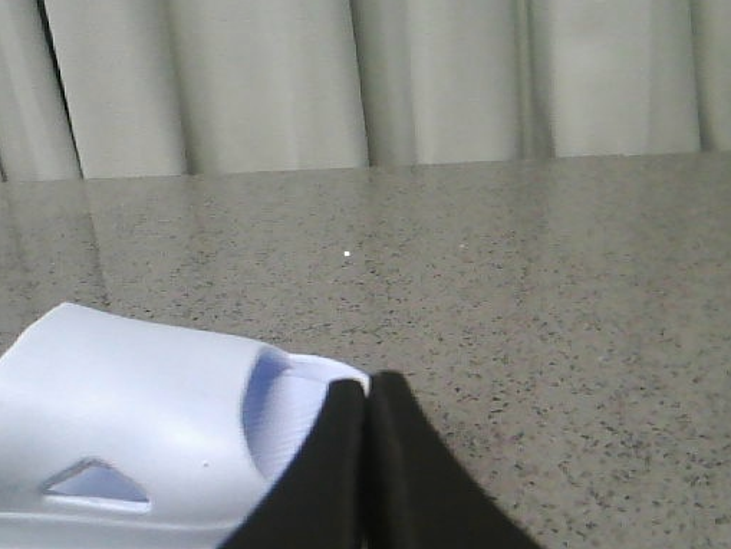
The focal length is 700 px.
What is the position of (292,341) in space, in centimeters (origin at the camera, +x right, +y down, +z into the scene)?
(-3.6, 3.3, 34.9)

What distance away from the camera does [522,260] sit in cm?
42.2

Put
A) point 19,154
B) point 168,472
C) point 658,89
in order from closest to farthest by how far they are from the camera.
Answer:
point 168,472 < point 658,89 < point 19,154

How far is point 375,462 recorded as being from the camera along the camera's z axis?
3.55 inches

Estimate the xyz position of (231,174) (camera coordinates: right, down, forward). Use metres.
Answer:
(-0.123, -0.092, 0.642)

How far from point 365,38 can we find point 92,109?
25.4 centimetres

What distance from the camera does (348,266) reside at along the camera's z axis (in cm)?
43.0

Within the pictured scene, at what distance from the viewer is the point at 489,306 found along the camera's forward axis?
0.370m

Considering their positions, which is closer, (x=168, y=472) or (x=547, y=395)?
(x=168, y=472)

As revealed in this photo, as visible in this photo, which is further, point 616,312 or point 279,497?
point 616,312

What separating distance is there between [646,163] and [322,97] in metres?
0.285

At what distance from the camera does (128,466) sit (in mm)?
218

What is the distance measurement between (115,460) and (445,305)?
7.87 inches

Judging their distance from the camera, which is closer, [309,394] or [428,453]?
[428,453]

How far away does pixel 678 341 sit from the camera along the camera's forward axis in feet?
1.068

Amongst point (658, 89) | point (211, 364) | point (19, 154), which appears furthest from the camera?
point (19, 154)

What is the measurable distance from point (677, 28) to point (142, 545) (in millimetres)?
571

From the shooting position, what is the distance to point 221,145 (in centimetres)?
67.0

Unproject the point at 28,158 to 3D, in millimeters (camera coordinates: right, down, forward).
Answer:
(-317, -109, 662)

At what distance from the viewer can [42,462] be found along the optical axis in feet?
0.719

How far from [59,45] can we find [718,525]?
60.1 centimetres

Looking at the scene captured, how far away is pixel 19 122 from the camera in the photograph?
64.8 cm

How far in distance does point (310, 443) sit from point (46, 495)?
0.561ft
